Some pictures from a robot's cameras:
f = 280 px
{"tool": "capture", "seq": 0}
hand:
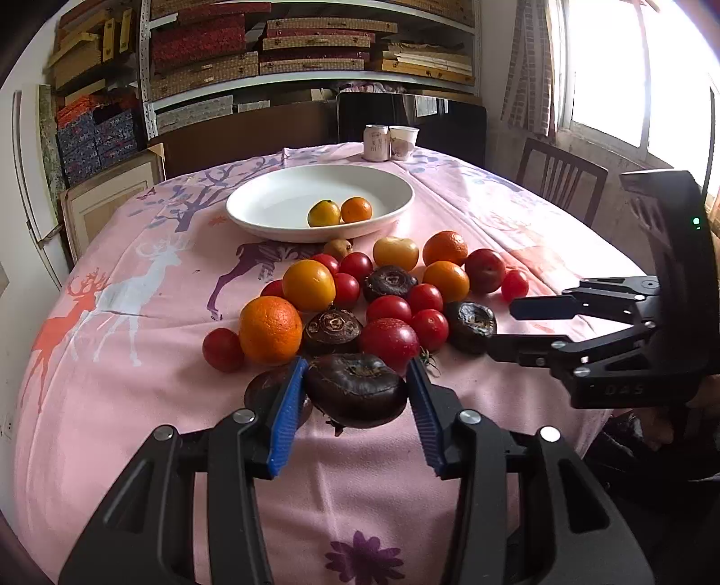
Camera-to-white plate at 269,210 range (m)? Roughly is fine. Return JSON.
{"estimate_m": 0.37}
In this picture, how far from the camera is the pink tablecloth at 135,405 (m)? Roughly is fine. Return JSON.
{"estimate_m": 0.14}
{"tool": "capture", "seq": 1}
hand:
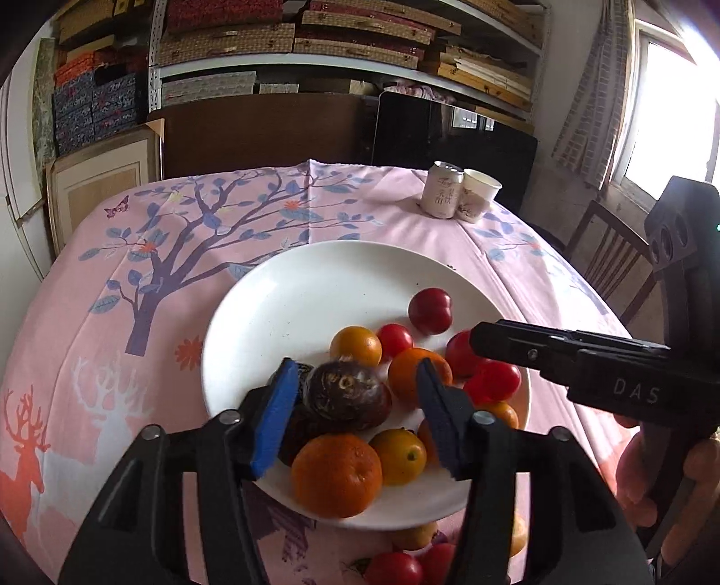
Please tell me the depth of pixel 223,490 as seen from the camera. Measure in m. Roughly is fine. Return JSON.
{"estimate_m": 0.05}
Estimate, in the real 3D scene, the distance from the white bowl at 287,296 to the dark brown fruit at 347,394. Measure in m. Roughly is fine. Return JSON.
{"estimate_m": 0.12}
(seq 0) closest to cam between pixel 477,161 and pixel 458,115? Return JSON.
{"estimate": "pixel 458,115"}
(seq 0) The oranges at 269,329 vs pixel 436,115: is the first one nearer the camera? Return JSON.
{"estimate": true}
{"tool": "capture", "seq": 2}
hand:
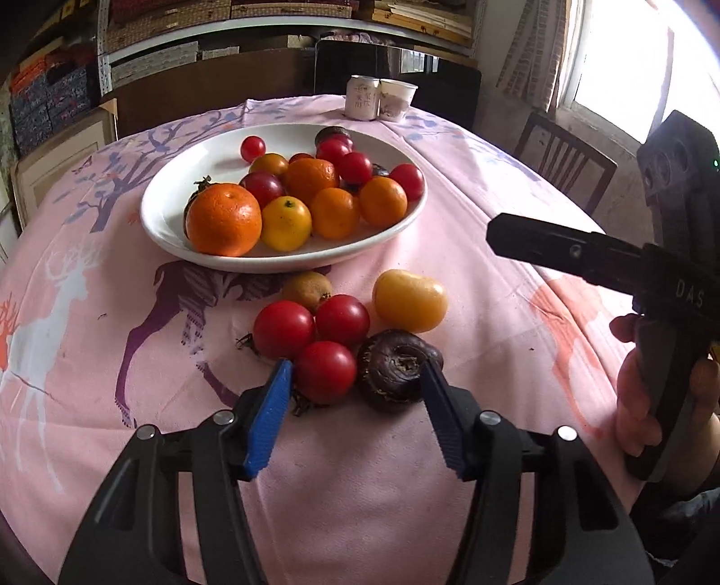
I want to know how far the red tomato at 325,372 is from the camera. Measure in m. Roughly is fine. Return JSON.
{"estimate_m": 0.12}
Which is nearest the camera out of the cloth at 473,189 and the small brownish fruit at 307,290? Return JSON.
{"estimate": "small brownish fruit"}
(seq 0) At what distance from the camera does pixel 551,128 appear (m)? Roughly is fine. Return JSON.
{"estimate_m": 1.01}
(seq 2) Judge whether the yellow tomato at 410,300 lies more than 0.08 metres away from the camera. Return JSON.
{"estimate": true}
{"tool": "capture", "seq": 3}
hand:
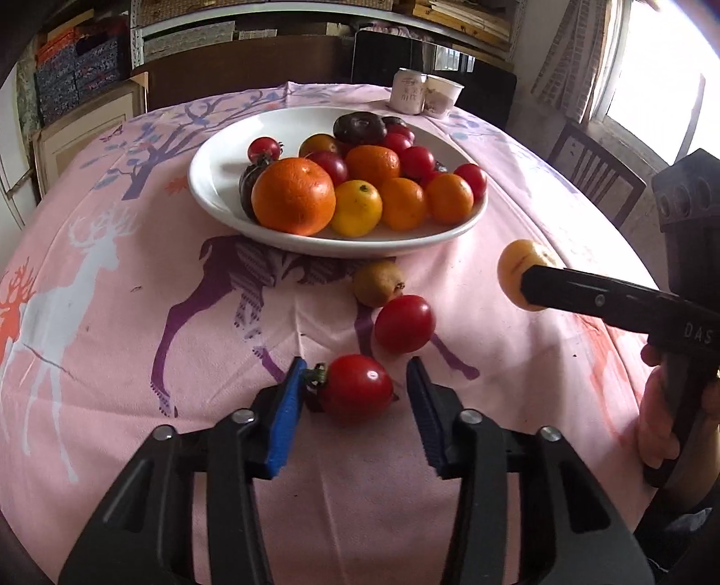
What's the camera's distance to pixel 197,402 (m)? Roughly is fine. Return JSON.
{"estimate_m": 0.11}
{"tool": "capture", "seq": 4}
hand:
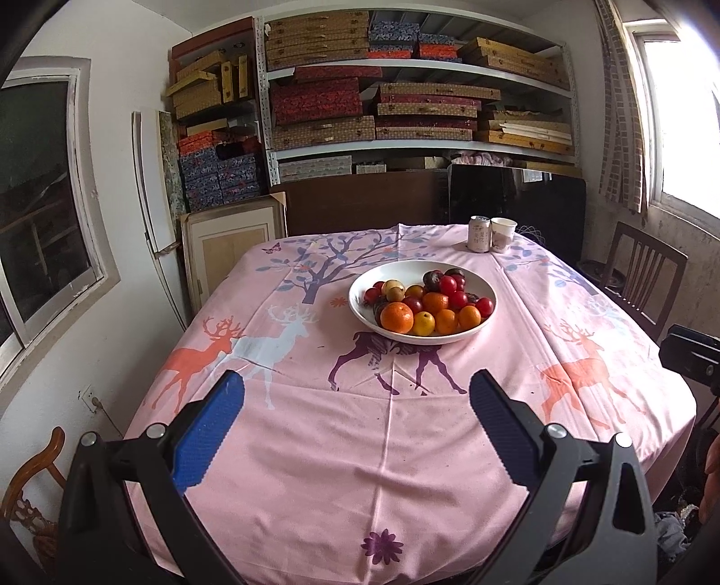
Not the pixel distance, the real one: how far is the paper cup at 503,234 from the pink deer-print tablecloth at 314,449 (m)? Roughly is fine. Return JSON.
{"estimate_m": 0.67}
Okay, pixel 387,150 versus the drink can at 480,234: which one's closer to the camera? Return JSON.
{"estimate": "drink can at 480,234"}
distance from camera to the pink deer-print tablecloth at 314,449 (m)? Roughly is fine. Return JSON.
{"estimate_m": 0.26}
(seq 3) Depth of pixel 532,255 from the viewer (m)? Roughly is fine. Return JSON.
{"estimate_m": 0.12}
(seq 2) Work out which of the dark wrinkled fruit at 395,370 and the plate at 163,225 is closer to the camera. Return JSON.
{"estimate": "dark wrinkled fruit"}
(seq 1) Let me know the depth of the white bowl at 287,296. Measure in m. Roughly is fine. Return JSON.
{"estimate_m": 0.24}
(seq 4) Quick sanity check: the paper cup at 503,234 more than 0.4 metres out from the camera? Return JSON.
{"estimate": true}
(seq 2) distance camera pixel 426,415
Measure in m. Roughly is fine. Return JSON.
{"estimate_m": 0.13}
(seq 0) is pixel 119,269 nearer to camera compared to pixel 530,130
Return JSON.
{"estimate": true}
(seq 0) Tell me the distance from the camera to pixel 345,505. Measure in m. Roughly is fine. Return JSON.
{"estimate_m": 0.10}
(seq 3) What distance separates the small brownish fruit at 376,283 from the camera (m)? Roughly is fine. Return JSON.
{"estimate_m": 0.14}
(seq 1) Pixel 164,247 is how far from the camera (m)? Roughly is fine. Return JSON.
{"estimate_m": 0.30}
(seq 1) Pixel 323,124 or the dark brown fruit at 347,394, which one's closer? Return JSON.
{"estimate": "dark brown fruit at 347,394"}
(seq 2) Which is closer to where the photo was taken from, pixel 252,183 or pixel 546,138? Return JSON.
{"estimate": "pixel 252,183"}
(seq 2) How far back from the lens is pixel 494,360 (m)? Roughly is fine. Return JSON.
{"estimate_m": 0.16}
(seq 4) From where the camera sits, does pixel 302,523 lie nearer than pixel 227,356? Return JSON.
{"estimate": true}
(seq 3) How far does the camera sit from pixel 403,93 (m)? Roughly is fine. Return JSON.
{"estimate_m": 0.41}
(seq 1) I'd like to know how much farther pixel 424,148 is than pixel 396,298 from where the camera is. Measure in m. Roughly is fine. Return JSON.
{"estimate_m": 0.78}
